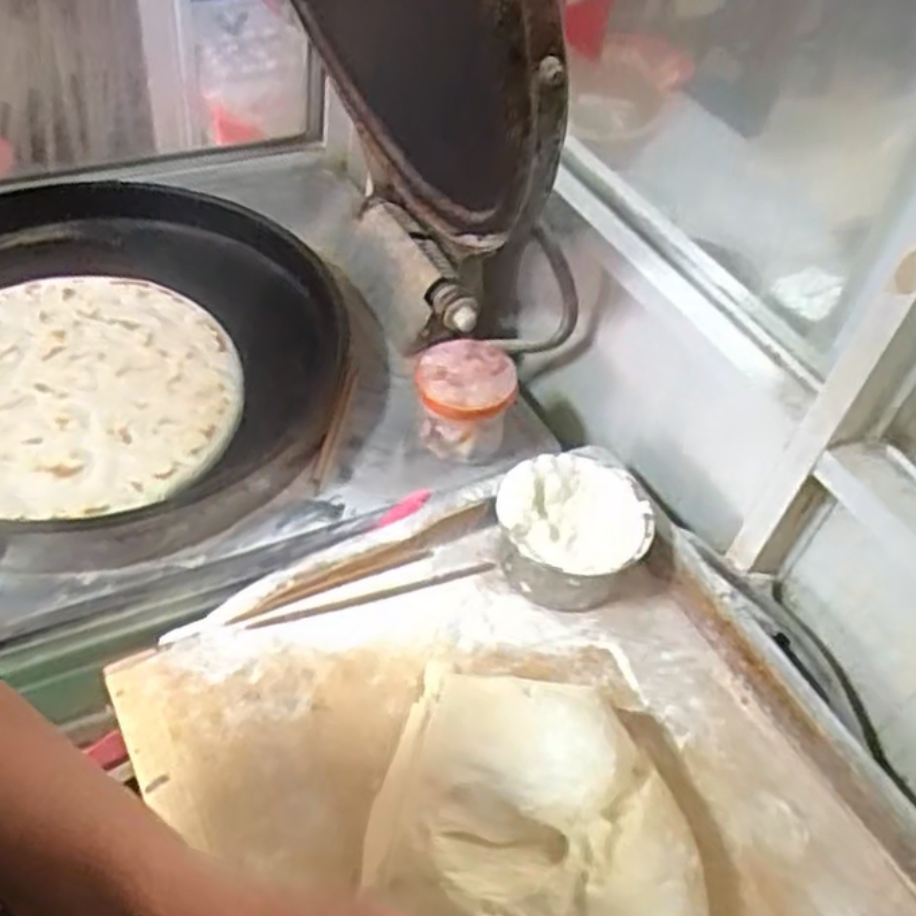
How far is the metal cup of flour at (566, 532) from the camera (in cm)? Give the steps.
Edge pixels: (575, 451), (575, 612)
Physical span ≈ 14.3 cm
Span in pixels = 612 − 451 = 161 px
Focal length ≈ 920 px
Distance = focal length × physical span / span in pixels = 920 × 14.3 / 161 = 81.7 cm
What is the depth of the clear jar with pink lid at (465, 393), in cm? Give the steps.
Edge pixels: (465, 339), (465, 462)
Physical span ≈ 12.6 cm
Span in pixels = 462 − 339 = 123 px
Distance = focal length × physical span / span in pixels = 920 × 12.6 / 123 = 94.2 cm
